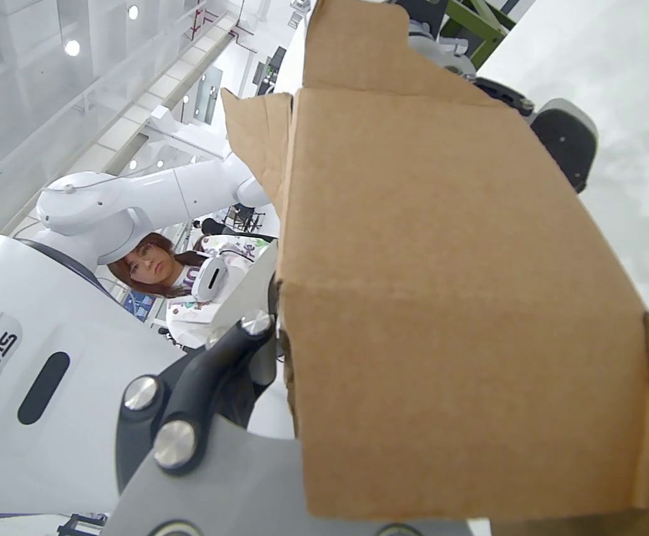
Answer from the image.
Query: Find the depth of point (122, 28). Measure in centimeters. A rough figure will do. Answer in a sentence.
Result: In camera coordinates, point (122, 28) has a depth of 405 cm.
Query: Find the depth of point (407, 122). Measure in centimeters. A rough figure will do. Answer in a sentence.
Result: In camera coordinates, point (407, 122) has a depth of 10 cm.
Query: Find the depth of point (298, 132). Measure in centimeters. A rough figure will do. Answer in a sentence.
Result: In camera coordinates, point (298, 132) has a depth of 9 cm.
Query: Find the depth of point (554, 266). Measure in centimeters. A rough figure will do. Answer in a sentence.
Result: In camera coordinates, point (554, 266) has a depth of 7 cm.
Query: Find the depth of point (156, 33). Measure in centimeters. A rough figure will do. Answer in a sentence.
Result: In camera coordinates, point (156, 33) has a depth of 473 cm.
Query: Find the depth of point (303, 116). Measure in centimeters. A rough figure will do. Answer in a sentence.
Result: In camera coordinates, point (303, 116) has a depth of 9 cm.
